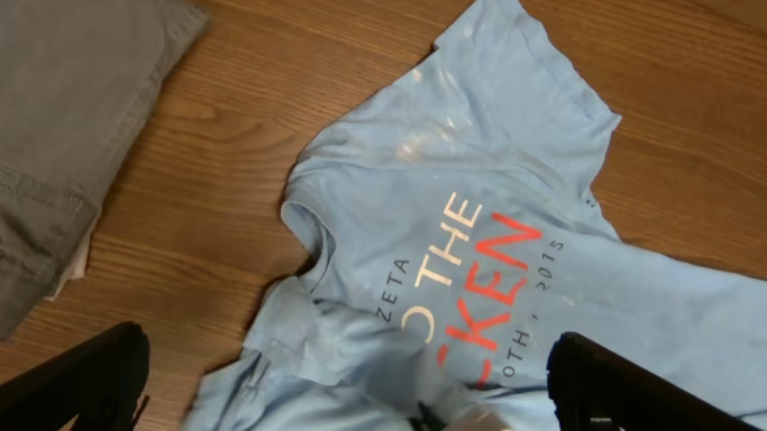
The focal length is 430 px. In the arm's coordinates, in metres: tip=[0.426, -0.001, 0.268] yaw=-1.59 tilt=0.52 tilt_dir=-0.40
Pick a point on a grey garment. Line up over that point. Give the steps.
Grey garment: pixel (64, 34)
Spot straight below the gripper: (284, 243)
Gap right in the picture ≈ -0.144 m
Gap up in the picture ≈ 0.138 m
Picture right, in the arm's axes = (cos(yaw), sin(yaw)) = (cos(-1.59), sin(-1.59)) = (-0.019, -1.000)
Picture up, in the arm's axes = (-sin(yaw), cos(yaw)) = (1.000, -0.019)
Move = gap right · picture right + gap up · picture up = -0.144 · (-0.019, -1.000) + 0.138 · (1.000, -0.019) = (0.141, 0.141) m
Goal = tip + move = (0.426, -0.001) + (0.141, 0.141) = (0.567, 0.140) m
Length of the move = √(0.141² + 0.141²) = 0.199 m
Lined up to begin with (within 0.02 m)? 0.199 ≥ 0.02, so no
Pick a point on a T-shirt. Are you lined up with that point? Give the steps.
T-shirt: pixel (476, 261)
Spot straight below the gripper: (284, 243)
Gap right in the picture ≈ 0.174 m
Gap up in the picture ≈ -0.018 m
Picture right, in the arm's axes = (cos(yaw), sin(yaw)) = (cos(-1.59), sin(-1.59)) = (-0.019, -1.000)
Picture up, in the arm's axes = (-sin(yaw), cos(yaw)) = (1.000, -0.019)
Move = gap right · picture right + gap up · picture up = 0.174 · (-0.019, -1.000) + (-0.018) · (1.000, -0.019) = (-0.021, -0.174) m
Goal = tip + move = (0.426, -0.001) + (-0.021, -0.174) = (0.405, -0.175) m
Length of the move = √((-0.021)² + (-0.174)²) = 0.175 m
Lined up (within 0.02 m)? 0.175 ≥ 0.02, so no
